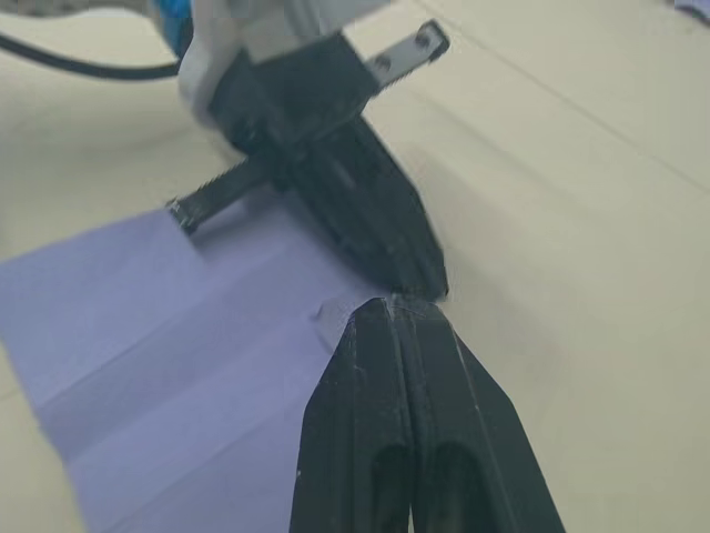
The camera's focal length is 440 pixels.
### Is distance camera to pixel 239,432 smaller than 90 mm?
Nope

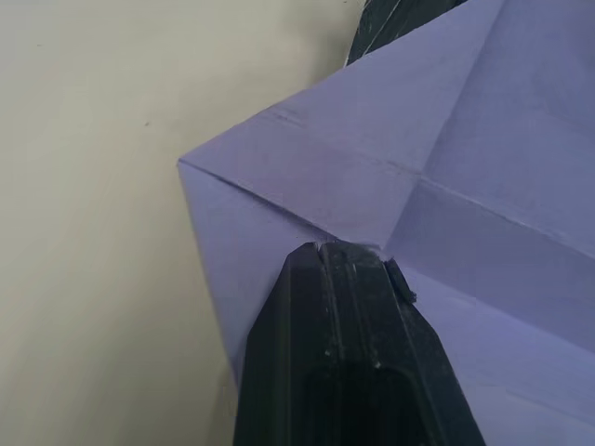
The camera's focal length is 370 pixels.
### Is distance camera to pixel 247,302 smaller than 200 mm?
Yep

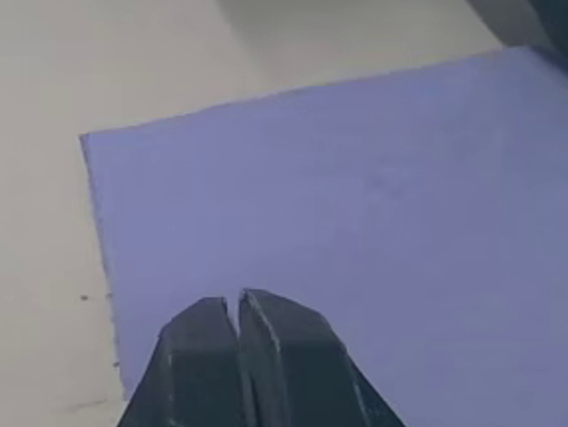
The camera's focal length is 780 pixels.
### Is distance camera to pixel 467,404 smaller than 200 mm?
Yep

